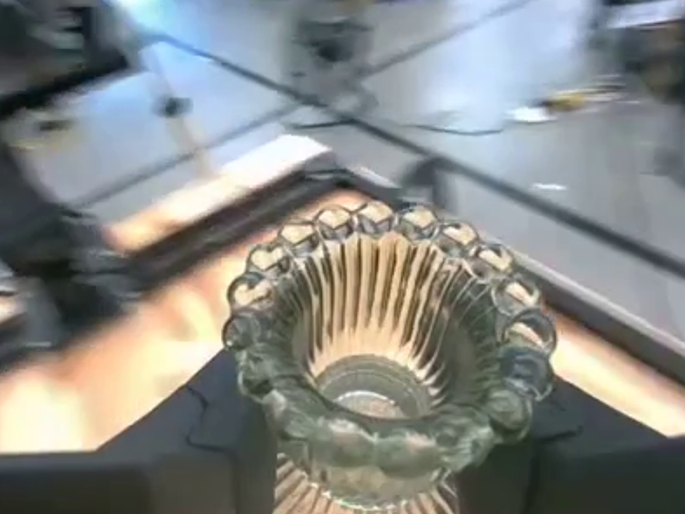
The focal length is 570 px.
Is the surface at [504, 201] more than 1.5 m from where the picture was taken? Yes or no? yes
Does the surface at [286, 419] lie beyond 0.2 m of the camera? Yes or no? no
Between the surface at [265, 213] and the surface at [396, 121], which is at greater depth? the surface at [396, 121]
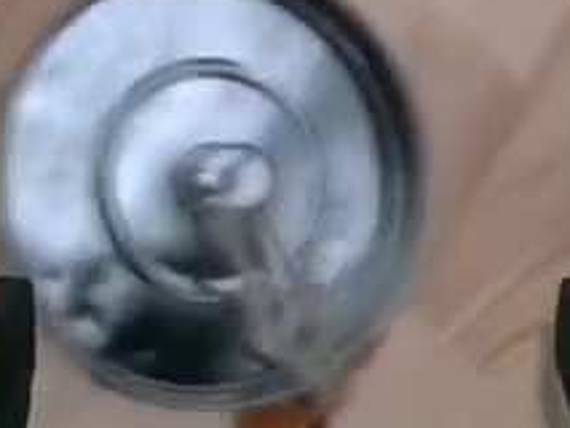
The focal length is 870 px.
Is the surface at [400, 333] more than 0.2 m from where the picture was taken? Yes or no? yes
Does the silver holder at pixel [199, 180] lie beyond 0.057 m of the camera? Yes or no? yes
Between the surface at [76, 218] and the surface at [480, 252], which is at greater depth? the surface at [480, 252]
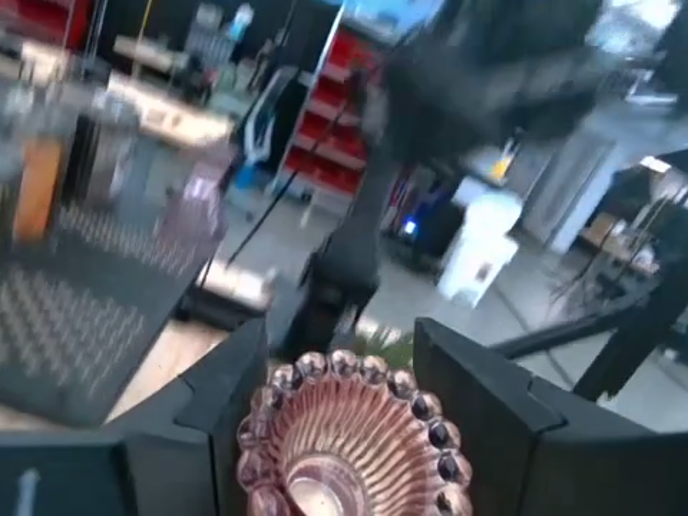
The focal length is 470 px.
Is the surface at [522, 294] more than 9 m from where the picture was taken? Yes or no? no
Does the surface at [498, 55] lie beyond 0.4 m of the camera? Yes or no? no
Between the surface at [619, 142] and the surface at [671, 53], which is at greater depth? the surface at [619, 142]
